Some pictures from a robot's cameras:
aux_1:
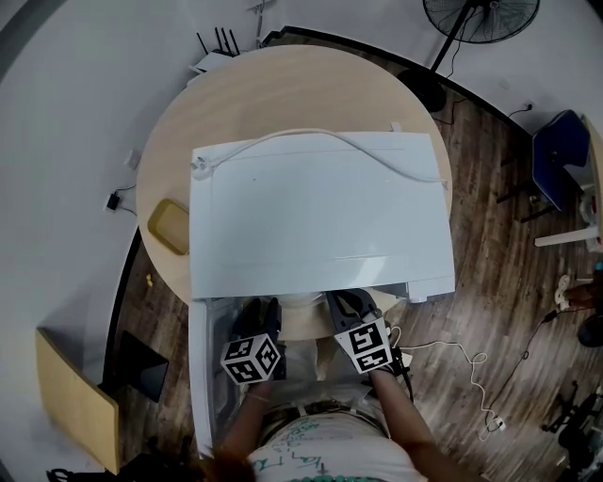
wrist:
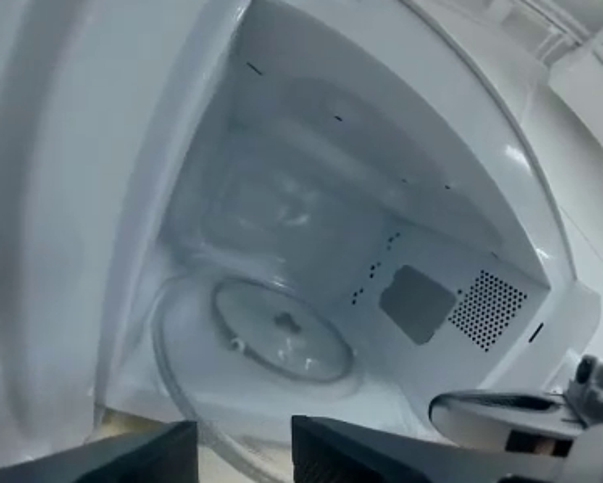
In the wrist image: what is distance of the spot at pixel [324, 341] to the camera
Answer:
Close to 281mm.
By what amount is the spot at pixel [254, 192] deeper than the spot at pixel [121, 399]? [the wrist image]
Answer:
Roughly 241mm farther from the camera.
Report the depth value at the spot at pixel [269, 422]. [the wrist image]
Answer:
Around 121mm.
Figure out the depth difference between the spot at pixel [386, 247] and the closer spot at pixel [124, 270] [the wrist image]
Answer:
The spot at pixel [386, 247] is 308mm farther back.
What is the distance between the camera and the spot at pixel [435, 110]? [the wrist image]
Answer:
It's 147mm away.
